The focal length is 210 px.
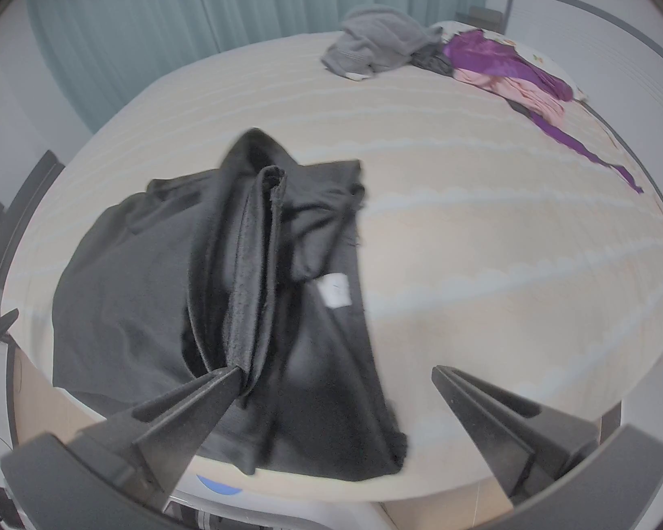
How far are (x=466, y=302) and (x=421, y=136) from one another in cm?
17.4

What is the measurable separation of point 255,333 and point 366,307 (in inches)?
2.48

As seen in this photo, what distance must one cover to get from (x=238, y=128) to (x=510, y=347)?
13.40 inches

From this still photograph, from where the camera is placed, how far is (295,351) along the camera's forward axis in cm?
10.4

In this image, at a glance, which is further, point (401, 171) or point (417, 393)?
point (401, 171)

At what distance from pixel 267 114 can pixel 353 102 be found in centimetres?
11.3

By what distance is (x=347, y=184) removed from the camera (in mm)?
141

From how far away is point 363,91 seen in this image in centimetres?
24.7

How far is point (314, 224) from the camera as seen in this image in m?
0.128

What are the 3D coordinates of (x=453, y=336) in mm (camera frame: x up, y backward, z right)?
(-41, -106, 70)

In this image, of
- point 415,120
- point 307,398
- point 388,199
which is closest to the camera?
point 307,398

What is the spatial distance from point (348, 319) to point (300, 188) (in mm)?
97

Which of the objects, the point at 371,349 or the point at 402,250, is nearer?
the point at 371,349

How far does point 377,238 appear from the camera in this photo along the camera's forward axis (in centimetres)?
14.0

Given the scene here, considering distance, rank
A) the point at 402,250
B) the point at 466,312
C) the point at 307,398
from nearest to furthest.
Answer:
the point at 307,398 < the point at 466,312 < the point at 402,250

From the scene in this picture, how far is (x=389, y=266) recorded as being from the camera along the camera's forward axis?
13.0 centimetres

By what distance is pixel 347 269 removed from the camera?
0.423 feet

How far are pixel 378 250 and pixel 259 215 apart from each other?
0.076 meters

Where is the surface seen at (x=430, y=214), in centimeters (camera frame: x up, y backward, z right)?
(3.8, -14.5, 7.4)

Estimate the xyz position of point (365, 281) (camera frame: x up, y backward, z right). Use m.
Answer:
(-0.010, -0.127, 0.021)

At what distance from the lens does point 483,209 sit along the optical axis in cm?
14.4

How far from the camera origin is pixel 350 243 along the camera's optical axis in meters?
0.136
